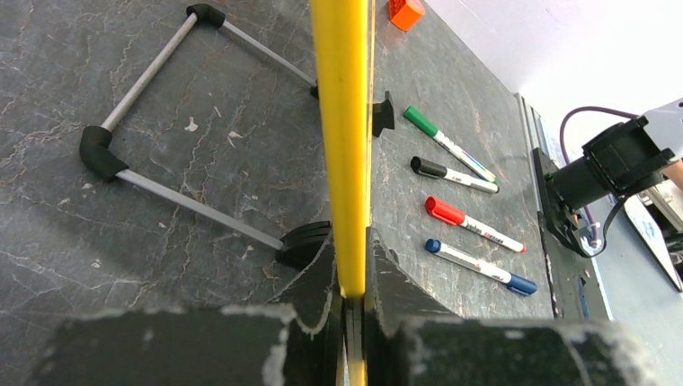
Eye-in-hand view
Input: what is distance of point column 506, row 39 to the camera
Give it in cm.
Output: 72.2 cm
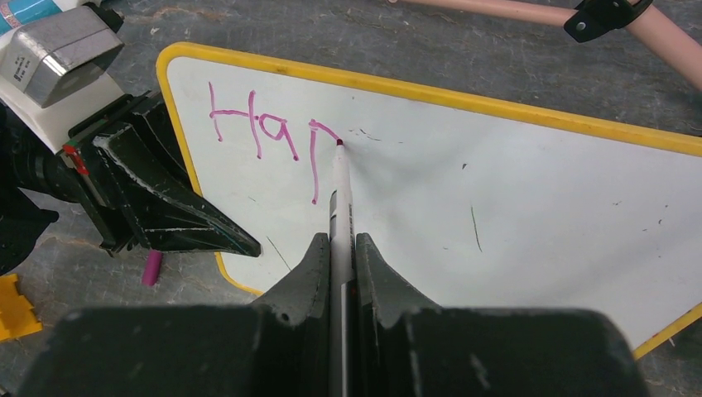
Input: what is distance of point column 641, row 72 to the camera
Give it in cm.
Output: 31.6 cm
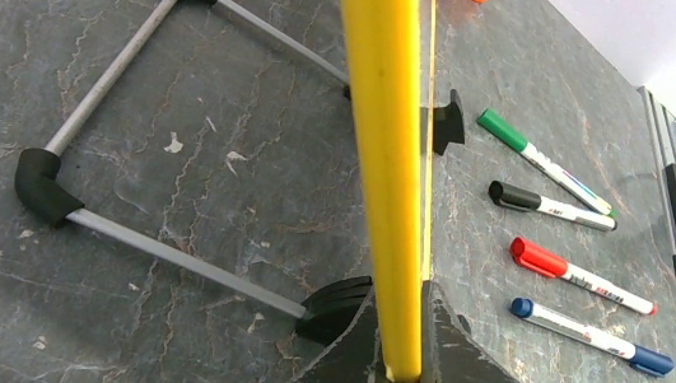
Input: what is distance of point column 8, row 117 to the camera
Give it in cm.
Output: 19.6 cm
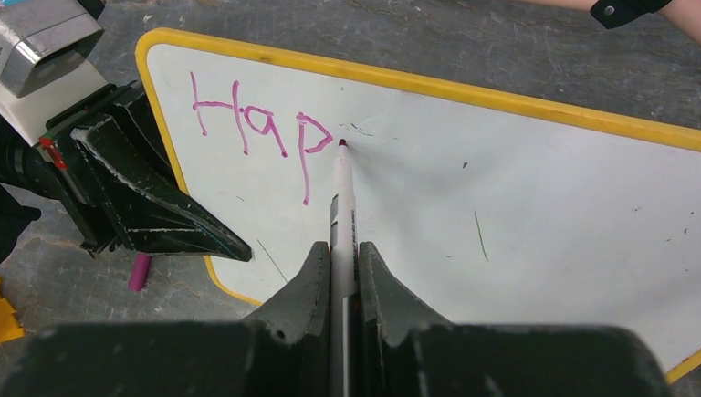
Input: what is distance of point column 126, row 109 to the camera
Give it in cm.
Output: 22.5 cm
